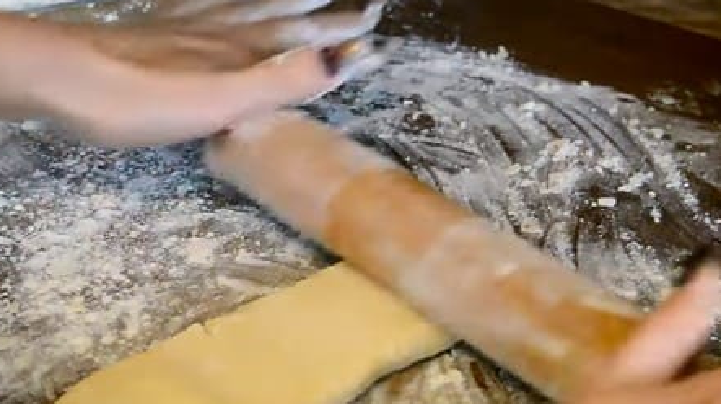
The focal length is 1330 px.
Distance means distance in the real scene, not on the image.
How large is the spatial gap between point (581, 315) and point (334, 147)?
0.27 m

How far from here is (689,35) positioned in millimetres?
1386

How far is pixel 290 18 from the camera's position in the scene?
3.90ft

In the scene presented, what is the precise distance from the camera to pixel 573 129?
3.99 feet

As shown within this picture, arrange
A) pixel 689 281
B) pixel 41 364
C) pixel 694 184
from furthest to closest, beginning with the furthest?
pixel 694 184
pixel 41 364
pixel 689 281

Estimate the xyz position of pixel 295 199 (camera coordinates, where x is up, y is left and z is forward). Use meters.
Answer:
(0.00, 0.05, 1.04)

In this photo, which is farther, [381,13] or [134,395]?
[381,13]

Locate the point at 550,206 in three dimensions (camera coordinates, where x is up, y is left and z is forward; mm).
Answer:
(-4, -157, 1113)

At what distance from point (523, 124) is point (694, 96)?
0.59ft

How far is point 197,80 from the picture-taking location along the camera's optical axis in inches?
41.2

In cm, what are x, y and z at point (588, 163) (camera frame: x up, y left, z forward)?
(3, -20, 117)

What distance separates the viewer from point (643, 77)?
51.4 inches

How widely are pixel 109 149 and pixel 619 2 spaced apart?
0.60 m

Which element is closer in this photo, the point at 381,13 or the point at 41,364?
the point at 41,364

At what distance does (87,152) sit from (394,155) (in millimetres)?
271

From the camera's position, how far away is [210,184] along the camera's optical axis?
3.68 ft

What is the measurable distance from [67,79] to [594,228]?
1.43ft

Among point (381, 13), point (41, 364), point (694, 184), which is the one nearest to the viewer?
point (41, 364)

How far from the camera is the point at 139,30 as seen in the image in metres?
1.10

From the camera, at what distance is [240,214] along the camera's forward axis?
1.09 metres

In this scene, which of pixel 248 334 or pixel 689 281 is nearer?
pixel 689 281

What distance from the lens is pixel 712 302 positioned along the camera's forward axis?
0.77 m

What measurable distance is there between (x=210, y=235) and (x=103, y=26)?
0.66ft
